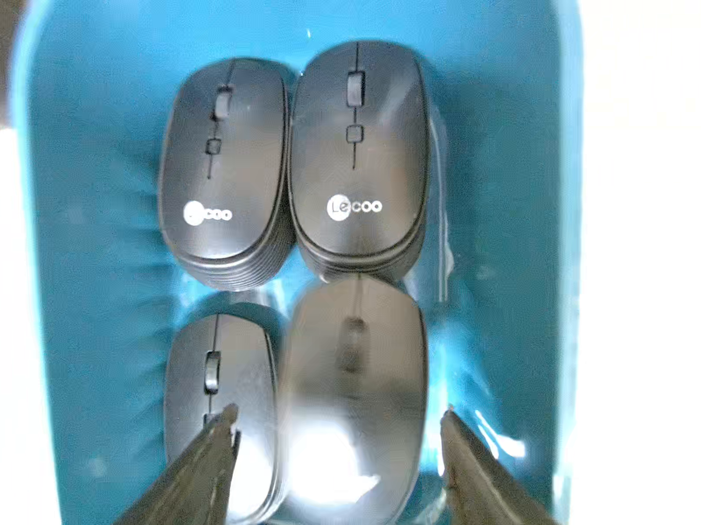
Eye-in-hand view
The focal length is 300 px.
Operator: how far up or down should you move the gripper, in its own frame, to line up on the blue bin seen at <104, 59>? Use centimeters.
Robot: up: 10.2 cm
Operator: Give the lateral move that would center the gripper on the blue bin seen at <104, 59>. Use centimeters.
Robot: left: 8.4 cm
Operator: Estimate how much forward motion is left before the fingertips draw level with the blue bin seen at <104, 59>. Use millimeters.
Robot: 64 mm
